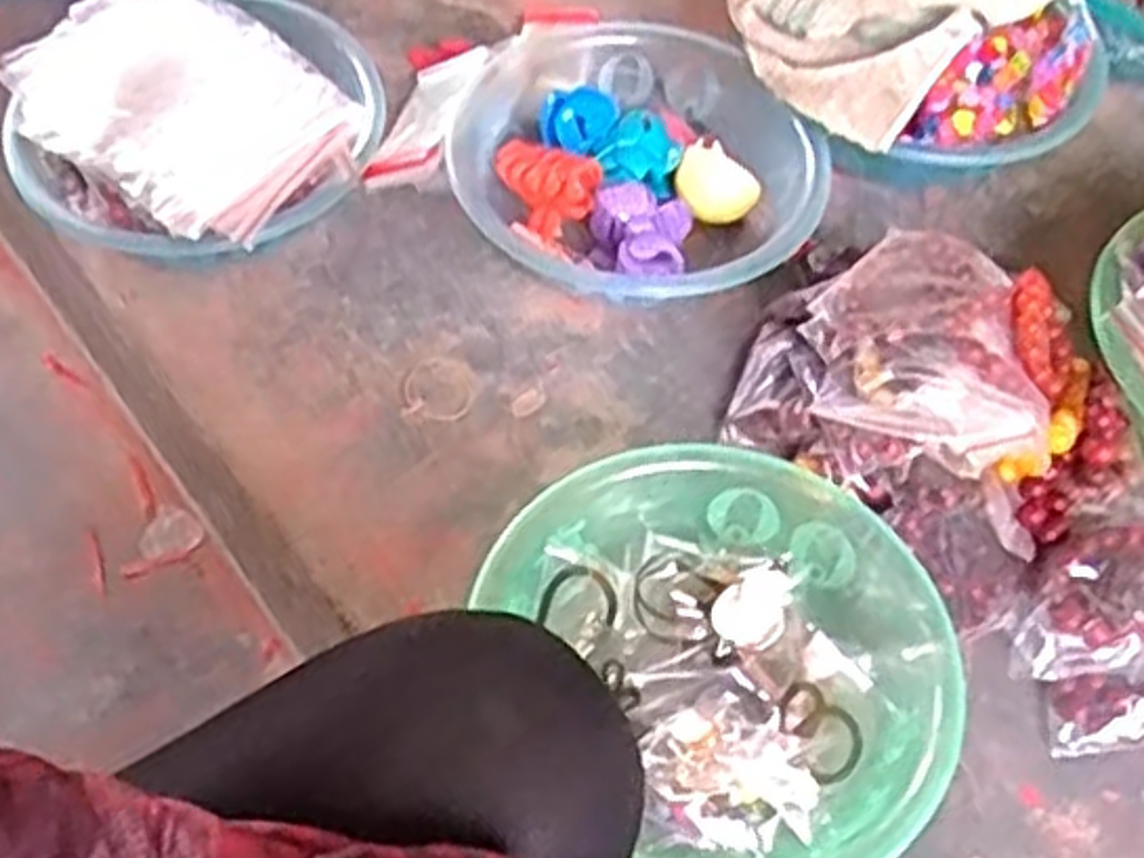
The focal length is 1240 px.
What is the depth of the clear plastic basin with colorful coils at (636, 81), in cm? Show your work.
Endpoints: (445, 165), (832, 165)
Real size ~ 25.6 cm
Apparent size = 832 - 445 = 387 px
Distance from the camera = focal length * real size / apparent size = 1240 * 25.6 / 387 = 82.0 cm
